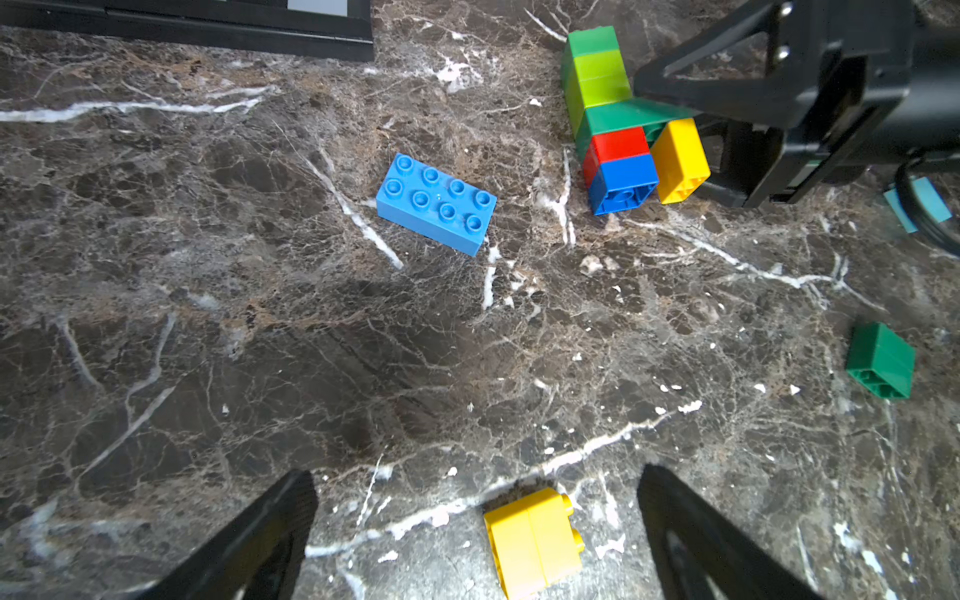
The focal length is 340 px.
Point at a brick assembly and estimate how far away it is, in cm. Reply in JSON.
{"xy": [602, 88], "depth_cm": 22.6}
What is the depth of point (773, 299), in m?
0.248
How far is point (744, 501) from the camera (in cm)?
20.2
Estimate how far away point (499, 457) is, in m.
0.181
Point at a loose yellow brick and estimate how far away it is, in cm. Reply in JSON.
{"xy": [532, 541], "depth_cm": 16.0}
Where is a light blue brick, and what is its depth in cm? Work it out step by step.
Pixel: (436, 202)
Opposite edges: (383, 181), (487, 227)
Span in the image = sqrt((487 - 383)^2 + (227 - 181)^2) = 114 px
True span ≈ 6.2 cm
Distance = focal length * true span / span in the image = 340 * 6.2 / 114 = 18.5 cm
